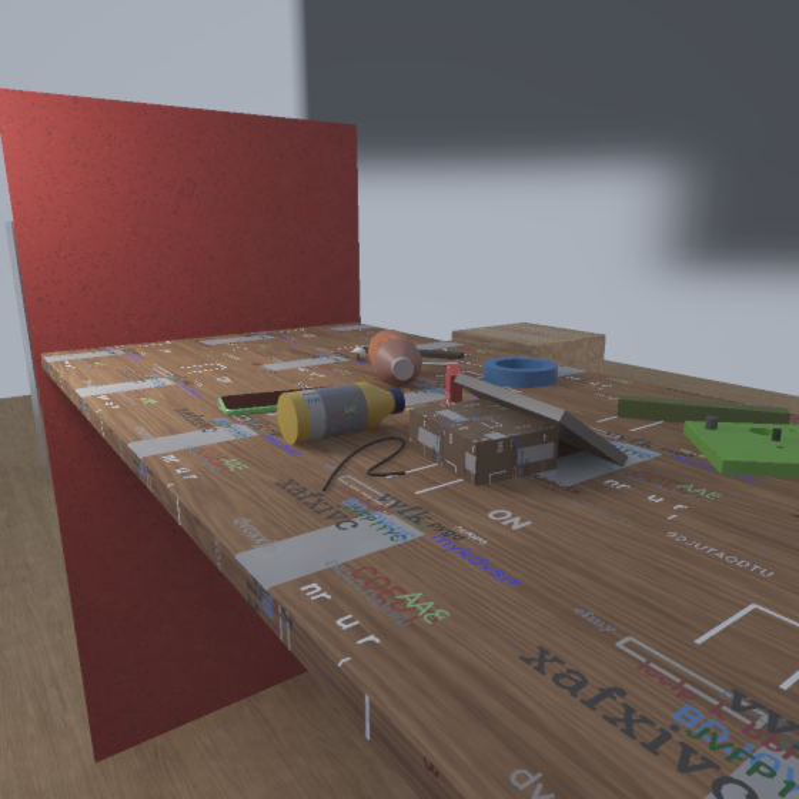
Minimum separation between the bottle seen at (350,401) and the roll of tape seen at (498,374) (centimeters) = 23 centimetres
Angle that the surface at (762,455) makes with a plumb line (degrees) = 89 deg
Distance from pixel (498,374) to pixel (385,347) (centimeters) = 17 centimetres
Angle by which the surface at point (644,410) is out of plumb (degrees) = 1 deg
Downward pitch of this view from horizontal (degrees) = 15 deg
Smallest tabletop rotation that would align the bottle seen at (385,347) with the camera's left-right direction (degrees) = 82 deg
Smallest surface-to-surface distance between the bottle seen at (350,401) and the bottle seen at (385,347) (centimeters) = 13 centimetres
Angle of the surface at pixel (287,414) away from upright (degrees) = 1 deg
